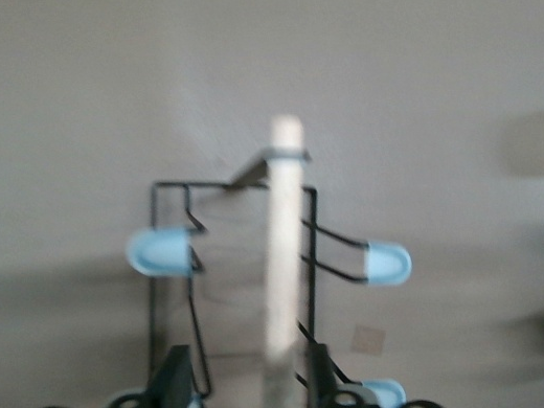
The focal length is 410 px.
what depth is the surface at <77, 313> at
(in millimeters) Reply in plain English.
The surface at <77, 313> is at a depth of 310 mm.

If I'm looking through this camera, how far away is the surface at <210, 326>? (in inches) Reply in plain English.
The surface at <210, 326> is at a depth of 13.0 in.

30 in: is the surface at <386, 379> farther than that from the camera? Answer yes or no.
no

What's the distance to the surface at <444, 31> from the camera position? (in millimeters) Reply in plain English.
From the viewpoint of this photo, the surface at <444, 31> is 380 mm away.

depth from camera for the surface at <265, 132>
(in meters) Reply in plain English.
The depth of the surface at <265, 132> is 0.343 m.

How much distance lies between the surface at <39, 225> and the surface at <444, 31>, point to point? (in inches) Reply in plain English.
The surface at <444, 31> lies at a distance from the surface at <39, 225> of about 15.3 in.

